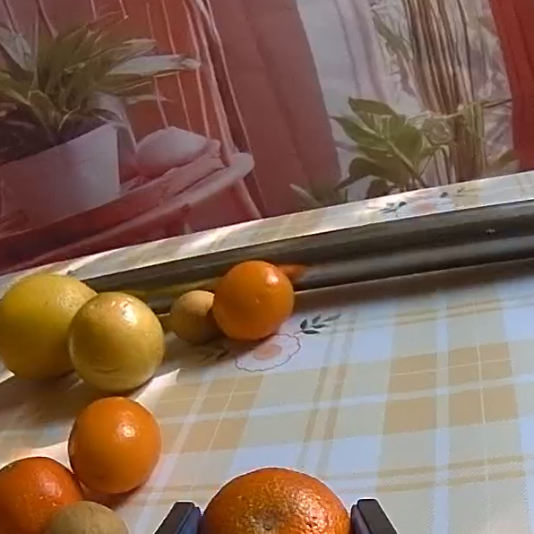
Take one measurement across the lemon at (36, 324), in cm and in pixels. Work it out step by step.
Real size ≈ 5.5 cm
Edge pixels: (19, 376), (53, 273)
Apparent size = √((53 - 19)² + (376 - 273)²) = 108 px
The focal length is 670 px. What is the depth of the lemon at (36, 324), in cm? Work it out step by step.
Depth = focal length × real size / apparent size = 670 × 5.5 / 108 = 34.1 cm
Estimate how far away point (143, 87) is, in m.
0.680
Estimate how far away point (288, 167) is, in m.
0.796
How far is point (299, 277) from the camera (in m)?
0.325
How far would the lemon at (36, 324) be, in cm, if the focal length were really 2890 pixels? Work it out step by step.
Depth = focal length × real size / apparent size = 2890 × 5.5 / 108 = 147.2 cm
